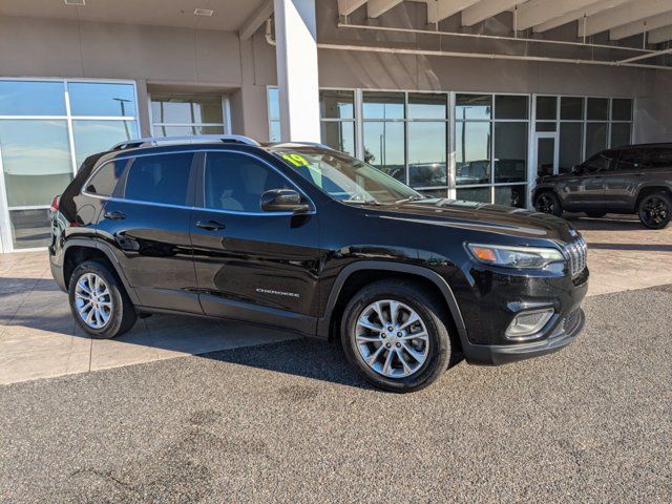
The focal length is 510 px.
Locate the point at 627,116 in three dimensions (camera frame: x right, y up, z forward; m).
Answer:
(10.14, 4.73, 17.86)

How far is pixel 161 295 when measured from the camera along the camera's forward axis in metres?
4.60

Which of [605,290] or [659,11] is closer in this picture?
[605,290]

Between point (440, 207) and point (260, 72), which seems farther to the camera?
point (260, 72)

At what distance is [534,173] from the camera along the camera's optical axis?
16.4 metres

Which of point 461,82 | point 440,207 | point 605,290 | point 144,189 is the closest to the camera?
point 440,207

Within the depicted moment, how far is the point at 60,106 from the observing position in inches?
434

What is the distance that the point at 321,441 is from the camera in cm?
309

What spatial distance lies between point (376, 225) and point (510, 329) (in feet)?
3.71

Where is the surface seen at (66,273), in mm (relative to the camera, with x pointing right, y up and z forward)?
(-2762, -221, 5262)

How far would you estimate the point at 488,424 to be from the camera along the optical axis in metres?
3.23

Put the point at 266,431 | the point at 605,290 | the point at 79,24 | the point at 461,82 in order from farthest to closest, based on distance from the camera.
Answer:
the point at 461,82
the point at 79,24
the point at 605,290
the point at 266,431

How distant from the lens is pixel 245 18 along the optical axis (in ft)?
36.2

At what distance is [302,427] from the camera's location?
3.25m

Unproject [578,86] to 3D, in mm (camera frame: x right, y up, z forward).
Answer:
(7761, 5303, 16453)

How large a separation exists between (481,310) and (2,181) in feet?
36.3

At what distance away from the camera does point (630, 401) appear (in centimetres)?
346

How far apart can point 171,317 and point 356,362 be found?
2957 millimetres

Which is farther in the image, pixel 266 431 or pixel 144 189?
pixel 144 189

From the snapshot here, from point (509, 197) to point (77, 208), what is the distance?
13709mm

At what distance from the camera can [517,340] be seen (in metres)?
3.36

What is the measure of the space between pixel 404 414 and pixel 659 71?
1932cm

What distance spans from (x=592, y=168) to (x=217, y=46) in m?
9.45
